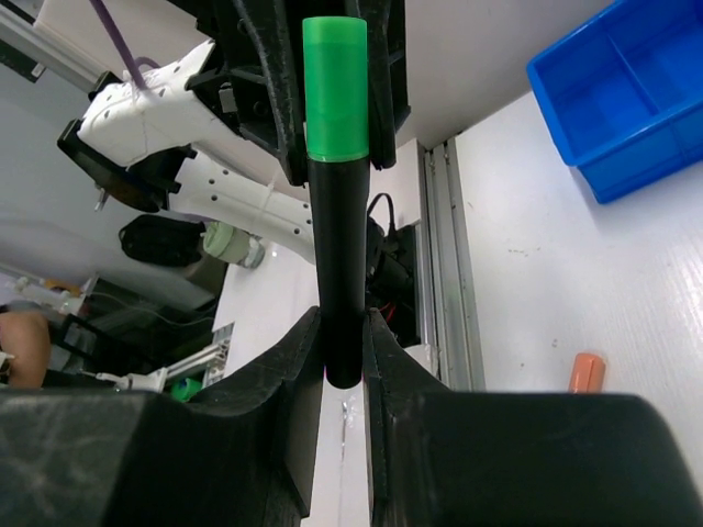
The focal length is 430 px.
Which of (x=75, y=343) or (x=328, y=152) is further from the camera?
(x=75, y=343)

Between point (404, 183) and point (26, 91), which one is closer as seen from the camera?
point (404, 183)

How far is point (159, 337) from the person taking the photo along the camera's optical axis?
2873mm

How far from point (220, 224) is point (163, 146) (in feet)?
1.762

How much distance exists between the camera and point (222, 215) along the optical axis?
19.69 inches

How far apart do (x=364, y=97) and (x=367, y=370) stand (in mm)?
65

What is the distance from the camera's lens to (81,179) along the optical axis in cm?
226.9

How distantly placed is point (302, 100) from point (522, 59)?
627 millimetres

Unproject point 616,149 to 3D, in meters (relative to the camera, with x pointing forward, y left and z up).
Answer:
(0.408, -0.244, 0.106)

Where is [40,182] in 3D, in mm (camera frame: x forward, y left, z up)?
(2231, 1682, 407)

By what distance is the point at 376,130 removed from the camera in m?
0.115

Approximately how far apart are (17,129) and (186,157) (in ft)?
7.189

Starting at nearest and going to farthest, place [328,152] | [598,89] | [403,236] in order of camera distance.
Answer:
[328,152]
[598,89]
[403,236]

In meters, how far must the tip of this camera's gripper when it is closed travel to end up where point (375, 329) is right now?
0.033

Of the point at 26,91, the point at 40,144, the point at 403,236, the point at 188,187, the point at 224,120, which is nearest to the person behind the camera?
the point at 224,120

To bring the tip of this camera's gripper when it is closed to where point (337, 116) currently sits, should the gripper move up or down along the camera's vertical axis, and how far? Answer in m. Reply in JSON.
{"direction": "up", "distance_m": 0.053}

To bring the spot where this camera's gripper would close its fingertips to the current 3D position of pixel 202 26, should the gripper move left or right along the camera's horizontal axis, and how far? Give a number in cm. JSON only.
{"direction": "left", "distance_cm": 8.9}

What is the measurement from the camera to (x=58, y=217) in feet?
7.822

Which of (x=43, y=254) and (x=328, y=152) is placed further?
(x=43, y=254)

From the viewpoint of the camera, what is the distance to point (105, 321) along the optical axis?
8.757 ft

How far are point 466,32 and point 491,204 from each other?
0.255 m

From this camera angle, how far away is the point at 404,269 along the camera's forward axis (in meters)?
0.618

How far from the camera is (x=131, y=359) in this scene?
2.377 metres

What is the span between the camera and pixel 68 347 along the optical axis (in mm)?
2010

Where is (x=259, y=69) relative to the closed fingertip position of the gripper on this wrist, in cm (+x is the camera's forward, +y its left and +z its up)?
(1.8, 3.4, 9.3)

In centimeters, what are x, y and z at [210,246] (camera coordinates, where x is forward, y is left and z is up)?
(91.9, 32.2, 3.0)

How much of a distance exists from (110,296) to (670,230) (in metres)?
2.956
